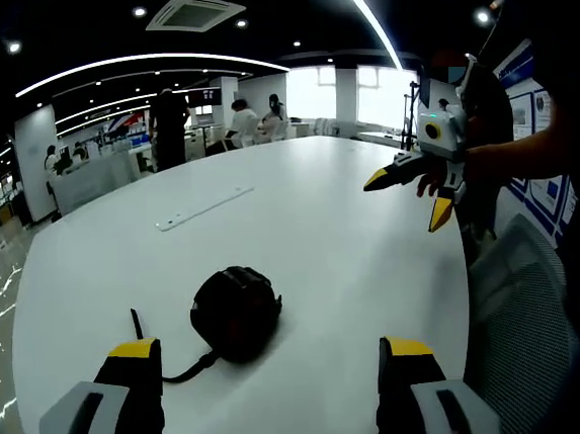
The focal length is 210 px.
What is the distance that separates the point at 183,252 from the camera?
1.135 ft

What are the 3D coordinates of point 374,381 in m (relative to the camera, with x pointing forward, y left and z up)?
(0.156, -0.087, -0.162)

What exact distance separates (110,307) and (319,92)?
251.54 inches

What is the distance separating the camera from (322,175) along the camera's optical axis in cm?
73.5

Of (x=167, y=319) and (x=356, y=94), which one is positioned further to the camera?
(x=356, y=94)

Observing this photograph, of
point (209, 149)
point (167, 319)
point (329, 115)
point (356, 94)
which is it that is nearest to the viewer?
point (167, 319)

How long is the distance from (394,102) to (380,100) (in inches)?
14.44

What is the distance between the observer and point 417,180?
75.7 centimetres

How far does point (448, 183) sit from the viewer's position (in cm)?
24.0

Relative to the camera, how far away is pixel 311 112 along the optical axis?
5.687m

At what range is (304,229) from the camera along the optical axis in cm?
41.7

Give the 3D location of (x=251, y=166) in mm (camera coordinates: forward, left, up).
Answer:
(859, 156, 209)

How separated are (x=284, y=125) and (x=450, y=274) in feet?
13.089

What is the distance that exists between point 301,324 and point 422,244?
297 millimetres

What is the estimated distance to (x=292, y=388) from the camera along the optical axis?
0.156 meters

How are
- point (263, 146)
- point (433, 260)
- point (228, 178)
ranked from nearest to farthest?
point (433, 260)
point (228, 178)
point (263, 146)

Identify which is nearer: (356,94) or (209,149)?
(209,149)

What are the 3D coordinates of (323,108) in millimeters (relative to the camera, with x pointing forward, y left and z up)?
(5426, -947, 3036)

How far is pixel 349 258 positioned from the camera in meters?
0.336

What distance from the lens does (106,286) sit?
25.1 cm

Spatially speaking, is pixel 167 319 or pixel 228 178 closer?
pixel 167 319

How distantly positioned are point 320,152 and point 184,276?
1003 millimetres

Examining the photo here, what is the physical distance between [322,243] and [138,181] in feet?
2.904
